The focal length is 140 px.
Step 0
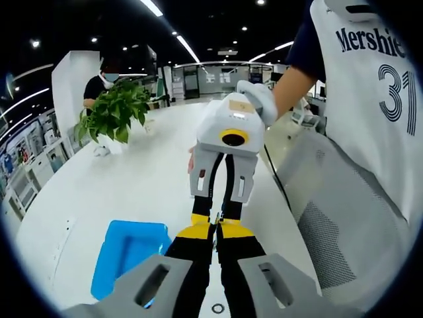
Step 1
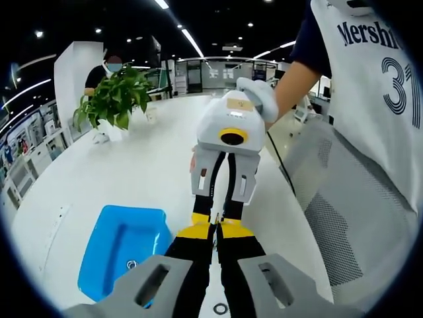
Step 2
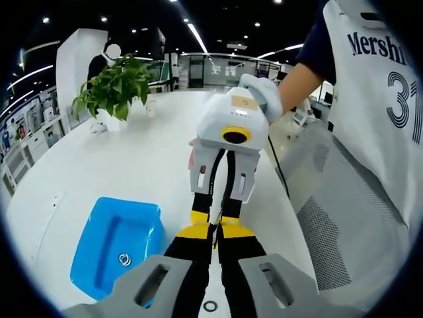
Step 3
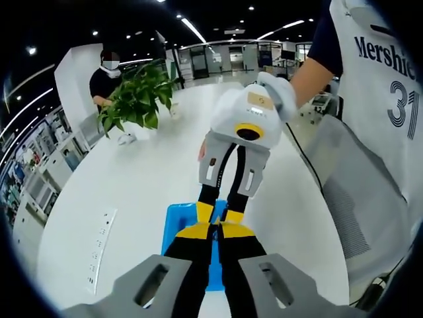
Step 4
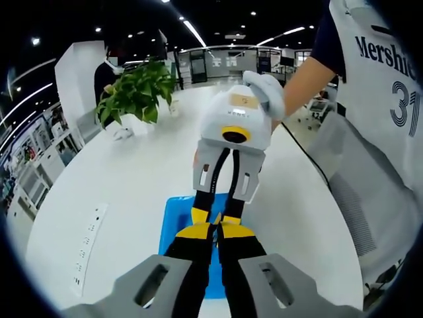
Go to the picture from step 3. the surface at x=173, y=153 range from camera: 49.8 cm.
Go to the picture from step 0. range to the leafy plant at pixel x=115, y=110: 39.8 cm.
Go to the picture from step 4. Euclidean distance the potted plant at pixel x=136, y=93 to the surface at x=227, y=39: 612.6 cm.
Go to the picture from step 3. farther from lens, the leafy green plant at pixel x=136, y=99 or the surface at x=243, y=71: The surface at x=243, y=71.
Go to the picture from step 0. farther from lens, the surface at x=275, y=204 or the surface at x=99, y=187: The surface at x=99, y=187.
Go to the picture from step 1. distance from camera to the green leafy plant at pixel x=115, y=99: 36.3 cm.
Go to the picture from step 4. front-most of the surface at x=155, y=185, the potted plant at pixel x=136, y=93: The surface at x=155, y=185.
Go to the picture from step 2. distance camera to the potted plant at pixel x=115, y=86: 35.1 cm.
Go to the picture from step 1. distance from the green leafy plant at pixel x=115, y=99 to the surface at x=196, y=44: 527.9 cm.
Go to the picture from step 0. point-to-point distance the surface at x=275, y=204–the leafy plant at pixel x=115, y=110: 59.0 cm.
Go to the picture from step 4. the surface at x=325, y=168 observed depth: 30.8 cm.
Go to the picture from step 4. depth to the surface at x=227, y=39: 421.9 cm.
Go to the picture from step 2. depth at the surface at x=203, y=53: 481.3 cm.
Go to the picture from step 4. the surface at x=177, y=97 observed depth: 123.5 cm.
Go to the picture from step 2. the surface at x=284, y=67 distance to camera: 470.8 cm.
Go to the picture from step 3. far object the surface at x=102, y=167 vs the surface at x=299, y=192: The surface at x=102, y=167.
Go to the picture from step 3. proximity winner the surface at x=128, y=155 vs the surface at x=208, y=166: The surface at x=208, y=166.
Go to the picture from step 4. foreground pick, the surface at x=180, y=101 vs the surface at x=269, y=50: The surface at x=180, y=101.
